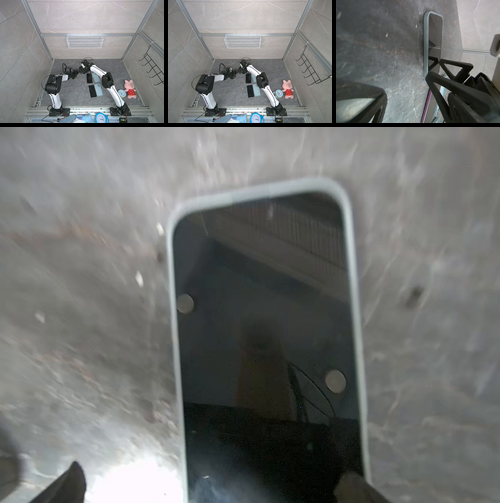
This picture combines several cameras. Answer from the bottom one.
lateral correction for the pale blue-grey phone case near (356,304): 6.3 centimeters to the right
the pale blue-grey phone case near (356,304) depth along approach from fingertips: 4.2 centimeters
